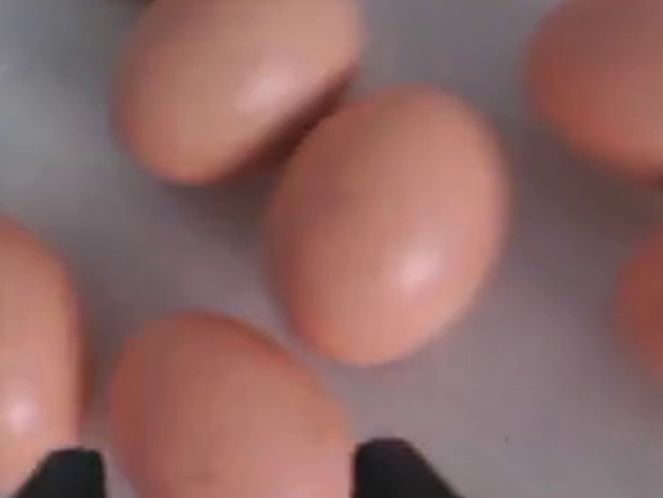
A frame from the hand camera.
So how far away from us is the spot at pixel column 657, row 194 in this picture? Round it. Reply in plain English. -> It's roughly 25 centimeters from the lens.
Can you tell how much farther the camera is from the spot at pixel column 558, row 323 than from the spot at pixel column 201, row 325? Round it. Reply in plain English. -> The spot at pixel column 558, row 323 sits 3 centimeters further back.
Which sits further from the lens, the spot at pixel column 431, row 183 or the spot at pixel column 605, row 271? Reply in plain English. -> The spot at pixel column 605, row 271 is further away.
what is distance of the spot at pixel column 283, row 145 to the camera
Round it. Reply in plain English. -> 22 centimeters from the camera.
From the camera, how far is the spot at pixel column 215, row 433? Round it. Reply in plain English. -> Maybe 20 centimeters.
